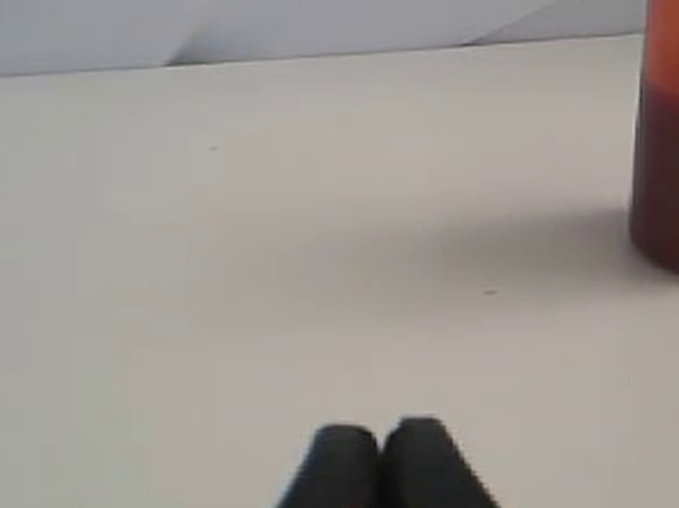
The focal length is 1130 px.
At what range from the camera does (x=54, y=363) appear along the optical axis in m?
0.438

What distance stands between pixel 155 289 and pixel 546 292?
16.1 cm

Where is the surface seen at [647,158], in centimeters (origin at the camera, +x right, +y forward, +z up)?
(12.6, 46.1, 3.9)

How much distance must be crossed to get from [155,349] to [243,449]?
0.233 feet

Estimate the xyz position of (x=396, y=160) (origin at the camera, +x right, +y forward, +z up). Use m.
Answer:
(0.028, 0.563, 0.047)

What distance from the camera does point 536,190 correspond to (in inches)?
20.91

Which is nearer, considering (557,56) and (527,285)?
(527,285)

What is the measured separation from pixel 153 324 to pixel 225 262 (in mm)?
50

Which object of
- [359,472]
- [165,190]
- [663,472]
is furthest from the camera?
[165,190]

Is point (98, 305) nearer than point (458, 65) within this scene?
Yes

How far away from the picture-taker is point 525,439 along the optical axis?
383 millimetres

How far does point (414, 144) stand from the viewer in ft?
1.891

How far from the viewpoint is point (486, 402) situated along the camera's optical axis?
0.401 m

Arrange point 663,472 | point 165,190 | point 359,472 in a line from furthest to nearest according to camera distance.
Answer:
point 165,190 → point 663,472 → point 359,472

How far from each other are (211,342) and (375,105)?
8.71 inches

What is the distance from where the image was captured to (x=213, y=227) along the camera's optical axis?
0.518 meters

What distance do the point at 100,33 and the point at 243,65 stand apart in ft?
0.278

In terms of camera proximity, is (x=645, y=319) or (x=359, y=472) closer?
(x=359, y=472)

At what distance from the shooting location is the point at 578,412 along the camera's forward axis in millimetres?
393

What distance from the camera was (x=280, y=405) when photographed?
0.407 m

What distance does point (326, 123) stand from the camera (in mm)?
602

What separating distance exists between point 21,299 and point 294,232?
12.0cm

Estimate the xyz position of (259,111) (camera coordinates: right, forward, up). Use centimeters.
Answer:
(-4.3, 62.0, 7.8)
